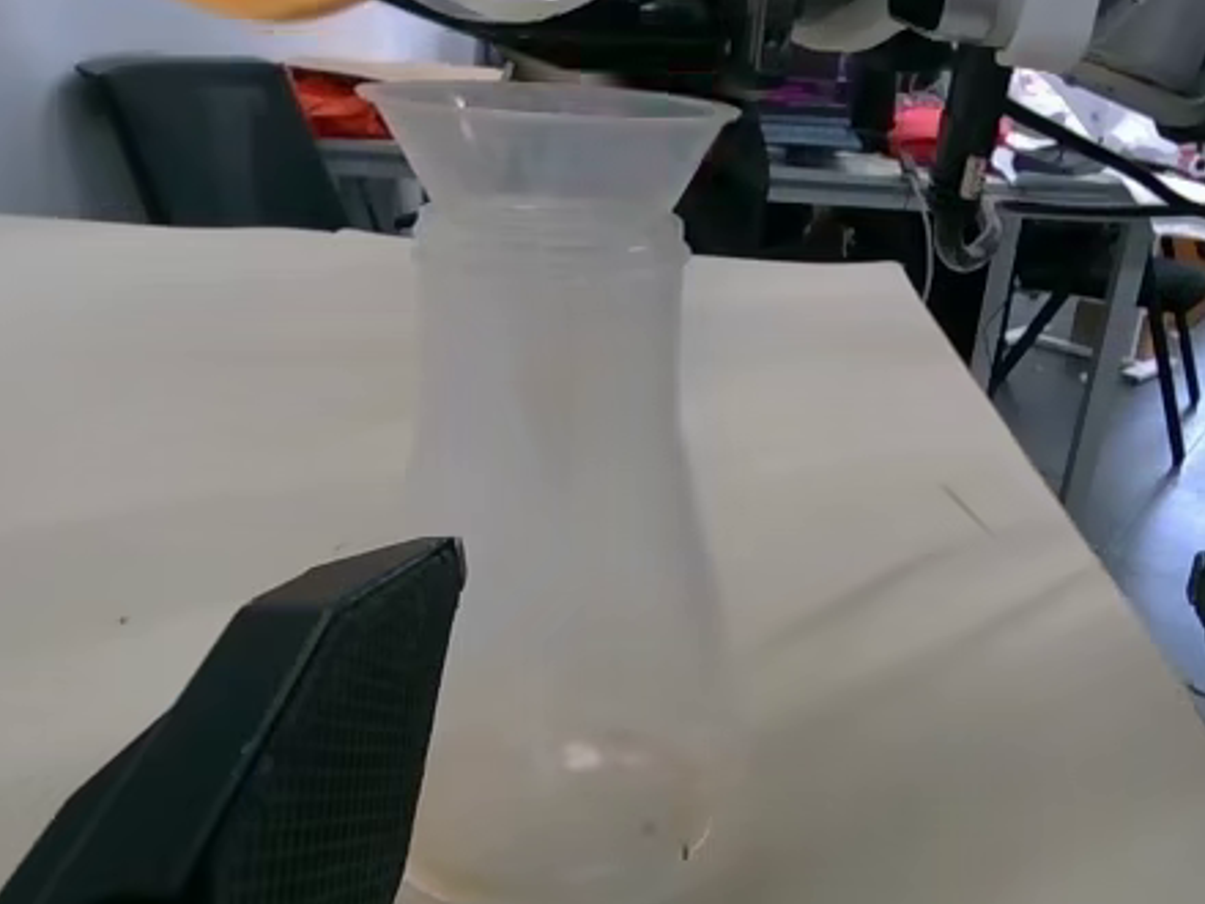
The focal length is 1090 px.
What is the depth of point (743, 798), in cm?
24.5
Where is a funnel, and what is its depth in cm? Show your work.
Location: (477, 141)
Edges: (400, 145), (707, 149)
Size in pixels = sqrt((707 - 400)^2 + (149 - 145)^2) = 307 px
Real size: about 4.1 cm
Depth = focal length * real size / size in pixels = 1090 * 4.1 / 307 = 14.6 cm
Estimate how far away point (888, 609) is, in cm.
33.6
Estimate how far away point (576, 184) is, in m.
0.145
